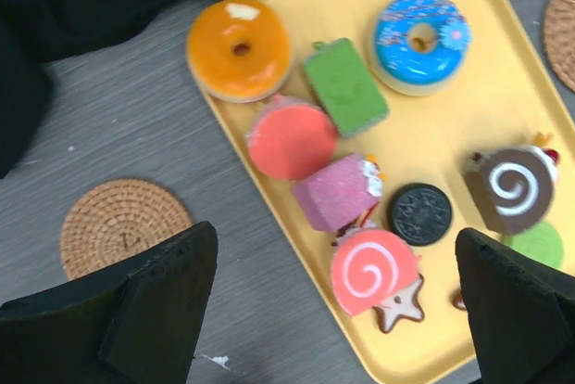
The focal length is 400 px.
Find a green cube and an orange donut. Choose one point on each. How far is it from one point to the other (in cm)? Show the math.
Green cube: pixel (342, 81), depth: about 24.4 cm
Orange donut: pixel (238, 46), depth: about 26.6 cm
Offset in the image plane: about 7.5 cm
Depth offset = 26.6 - 24.4 = 2.2 cm
Straight-line distance = sqrt(offset in the image plane^2 + depth offset^2) = sqrt(7.5^2 + 2.2^2) = 7.8 cm
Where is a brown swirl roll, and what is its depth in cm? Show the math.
Pixel: (508, 178)
Edge pixels: (502, 150), (521, 232)
Size in the image = sqrt((521 - 502)^2 + (232 - 150)^2) = 84 px
Physical size: about 5.6 cm
Distance = focal length * physical size / size in the image = 400 * 5.6 / 84 = 26.7 cm
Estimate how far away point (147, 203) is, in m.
0.28
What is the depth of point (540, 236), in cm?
29.2
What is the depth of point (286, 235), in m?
0.28
